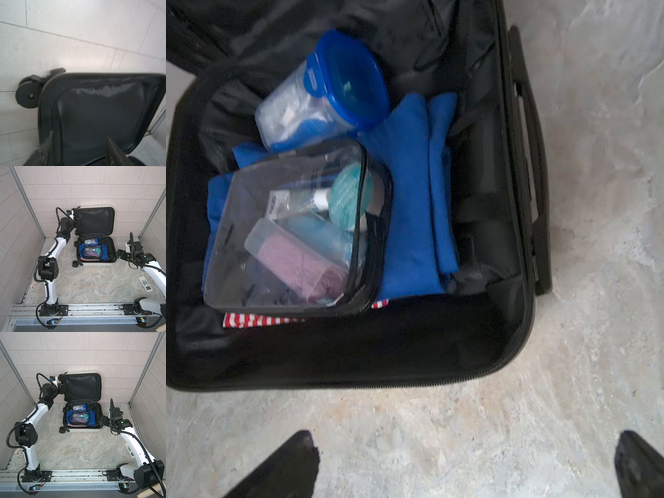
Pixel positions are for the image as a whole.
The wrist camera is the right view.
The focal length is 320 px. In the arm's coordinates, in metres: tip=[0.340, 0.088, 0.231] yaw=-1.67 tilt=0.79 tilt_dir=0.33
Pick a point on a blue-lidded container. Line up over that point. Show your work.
Blue-lidded container: pixel (323, 95)
Spot straight below the gripper: (548, 381)
Offset right in the image ≈ -0.172 m
Offset up in the image ≈ 0.240 m
Image right, in the arm's axes = (cos(yaw), sin(yaw)) = (cos(-1.67), sin(-1.67)) = (-0.099, -0.995)
Image up, in the arm's axes = (-sin(yaw), cos(yaw)) = (0.995, -0.099)
Move = offset right · image right + offset up · image up = -0.172 · (-0.099, -0.995) + 0.240 · (0.995, -0.099) = (0.256, 0.147) m
Target = tip + move = (0.340, 0.088) + (0.256, 0.147) = (0.596, 0.235) m
Length of the move = √(0.256² + 0.147²) = 0.295 m
Lined up before moving (within 0.02 m)? 0.295 ≥ 0.02, so no
